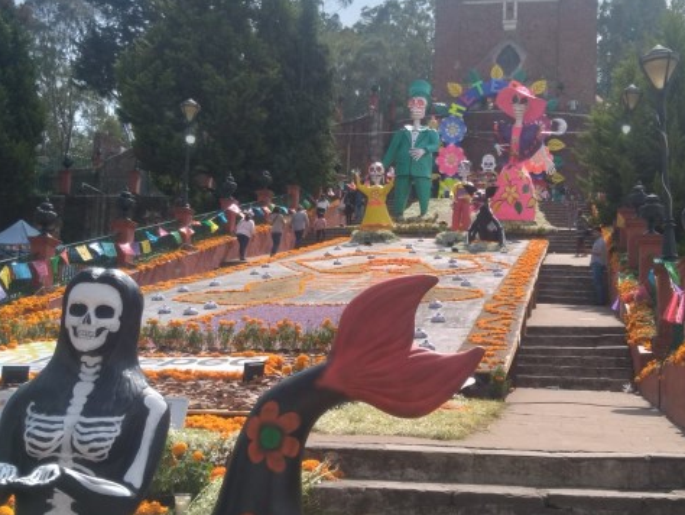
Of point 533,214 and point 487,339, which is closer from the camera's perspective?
point 487,339

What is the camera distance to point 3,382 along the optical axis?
965 cm

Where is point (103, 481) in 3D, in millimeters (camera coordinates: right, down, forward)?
(-803, 754, 3205)

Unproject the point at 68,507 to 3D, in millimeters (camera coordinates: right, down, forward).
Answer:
(-917, 839, 3199)

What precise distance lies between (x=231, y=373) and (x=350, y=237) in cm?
1665

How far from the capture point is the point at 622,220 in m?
18.7

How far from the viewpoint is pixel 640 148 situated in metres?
21.9

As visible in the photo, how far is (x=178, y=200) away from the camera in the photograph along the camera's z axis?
32.8 metres

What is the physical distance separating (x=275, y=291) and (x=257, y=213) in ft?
33.8

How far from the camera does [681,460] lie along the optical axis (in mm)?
6008

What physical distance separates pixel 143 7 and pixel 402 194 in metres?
18.1

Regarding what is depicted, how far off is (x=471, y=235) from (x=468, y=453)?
17756mm

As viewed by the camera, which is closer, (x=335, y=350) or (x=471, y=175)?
(x=335, y=350)

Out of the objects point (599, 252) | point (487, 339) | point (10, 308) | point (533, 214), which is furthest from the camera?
point (533, 214)

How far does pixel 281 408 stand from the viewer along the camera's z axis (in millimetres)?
3253

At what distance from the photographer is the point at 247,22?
35.1 metres

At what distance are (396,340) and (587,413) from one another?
20.0 feet

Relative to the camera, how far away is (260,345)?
12.2 meters

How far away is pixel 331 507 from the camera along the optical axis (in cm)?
563

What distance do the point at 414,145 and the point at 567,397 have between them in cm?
2277

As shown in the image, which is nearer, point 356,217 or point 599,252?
point 599,252

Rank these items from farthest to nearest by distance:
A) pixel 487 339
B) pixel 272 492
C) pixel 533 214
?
pixel 533 214 → pixel 487 339 → pixel 272 492

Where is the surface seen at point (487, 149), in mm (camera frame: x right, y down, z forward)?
(7820, -5779, 50468)
